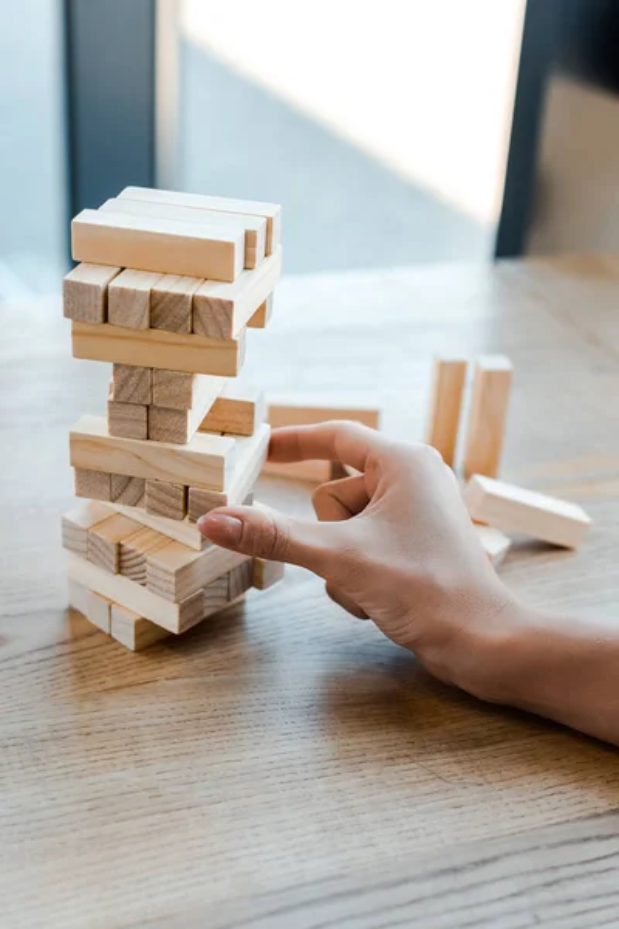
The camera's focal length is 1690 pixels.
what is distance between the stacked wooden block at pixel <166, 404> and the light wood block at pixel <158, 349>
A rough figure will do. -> About 1 in apart.
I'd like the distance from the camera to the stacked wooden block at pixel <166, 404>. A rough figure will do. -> Somewhere near 29 in.
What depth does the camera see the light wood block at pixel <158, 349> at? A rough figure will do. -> The camera is 28 in from the light wood block at pixel <158, 349>.
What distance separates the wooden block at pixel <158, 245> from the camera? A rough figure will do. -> I'd say 28 in.
